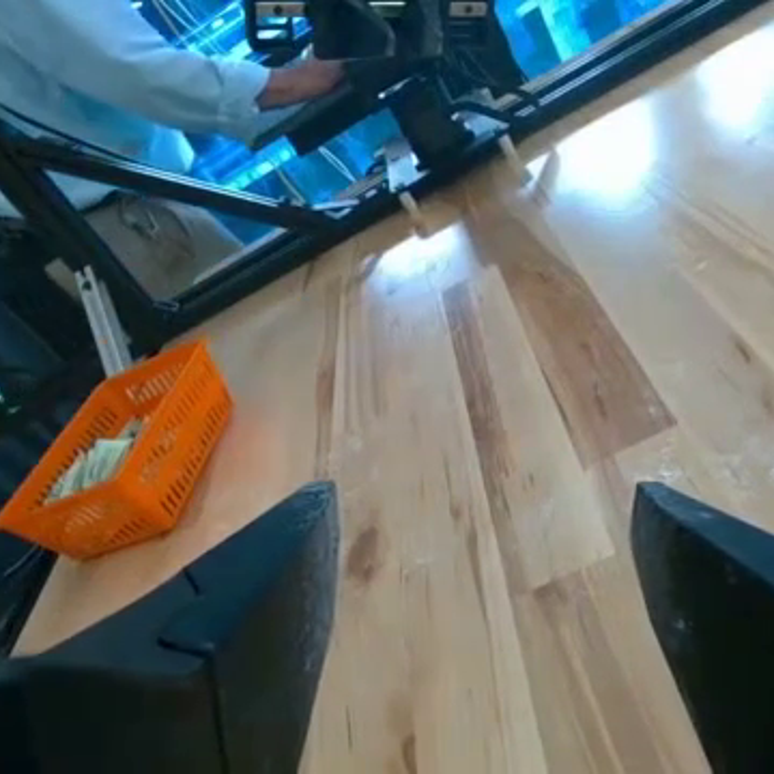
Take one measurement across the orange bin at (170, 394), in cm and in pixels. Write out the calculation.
True span ≈ 16.2 cm
Edges: (60, 553), (210, 358)
Span in the image = sqrt((210 - 60)^2 + (553 - 358)^2) = 246 px
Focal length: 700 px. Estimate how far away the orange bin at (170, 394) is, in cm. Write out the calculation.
Distance from the camera = focal length * true span / span in the image = 700 * 16.2 / 246 = 46.1 cm
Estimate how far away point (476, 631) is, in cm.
26.0
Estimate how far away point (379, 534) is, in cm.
32.9
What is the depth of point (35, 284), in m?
0.804
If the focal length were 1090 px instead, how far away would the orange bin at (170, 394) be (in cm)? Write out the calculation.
Distance from the camera = focal length * true span / span in the image = 1090 * 16.2 / 246 = 71.8 cm
